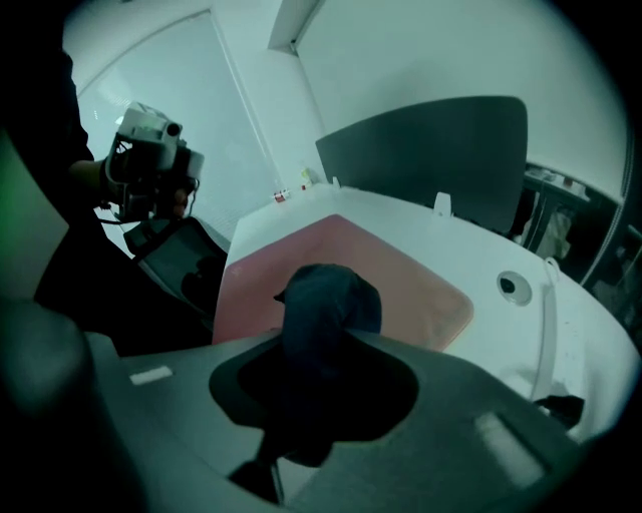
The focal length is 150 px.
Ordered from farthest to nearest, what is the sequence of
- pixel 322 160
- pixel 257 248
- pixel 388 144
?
pixel 322 160
pixel 257 248
pixel 388 144

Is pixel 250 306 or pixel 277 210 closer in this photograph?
pixel 250 306

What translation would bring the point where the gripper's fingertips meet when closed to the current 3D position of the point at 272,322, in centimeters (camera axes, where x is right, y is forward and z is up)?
(-7.5, 13.3, -6.5)

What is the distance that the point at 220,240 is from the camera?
39.00 inches

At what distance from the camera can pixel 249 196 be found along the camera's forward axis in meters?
0.95

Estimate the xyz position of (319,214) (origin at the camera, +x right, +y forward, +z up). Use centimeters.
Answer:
(-0.3, 52.8, 13.7)

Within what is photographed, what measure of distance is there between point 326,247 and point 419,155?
0.32 metres

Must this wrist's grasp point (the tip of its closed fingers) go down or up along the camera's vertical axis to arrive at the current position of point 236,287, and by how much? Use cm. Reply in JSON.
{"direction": "down", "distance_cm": 3.2}

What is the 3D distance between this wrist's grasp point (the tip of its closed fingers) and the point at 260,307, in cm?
20.7

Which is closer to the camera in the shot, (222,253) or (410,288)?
(410,288)

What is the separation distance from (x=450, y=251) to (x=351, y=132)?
48.2cm

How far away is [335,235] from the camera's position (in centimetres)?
38.6

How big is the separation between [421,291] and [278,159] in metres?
1.05

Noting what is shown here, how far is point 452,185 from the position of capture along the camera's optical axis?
247mm

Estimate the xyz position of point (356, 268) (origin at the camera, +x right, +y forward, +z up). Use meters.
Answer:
(0.067, 0.277, -0.027)

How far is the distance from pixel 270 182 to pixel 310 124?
1.567 feet

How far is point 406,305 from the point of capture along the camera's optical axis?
19.2 cm

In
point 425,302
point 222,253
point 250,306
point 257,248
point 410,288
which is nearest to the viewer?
point 425,302

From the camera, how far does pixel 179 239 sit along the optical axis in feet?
2.41

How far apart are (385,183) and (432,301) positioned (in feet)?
1.31

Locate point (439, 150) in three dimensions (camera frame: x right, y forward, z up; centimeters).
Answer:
(24.8, 23.0, 21.3)

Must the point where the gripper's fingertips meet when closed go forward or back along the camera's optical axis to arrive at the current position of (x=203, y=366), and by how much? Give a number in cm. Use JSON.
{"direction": "back", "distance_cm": 6.7}

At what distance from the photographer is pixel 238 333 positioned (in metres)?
0.24

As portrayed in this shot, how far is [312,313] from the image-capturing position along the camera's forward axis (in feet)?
0.28

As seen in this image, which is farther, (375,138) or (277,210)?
(277,210)

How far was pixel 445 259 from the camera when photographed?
22.3 cm

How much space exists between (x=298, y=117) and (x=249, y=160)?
0.43 metres
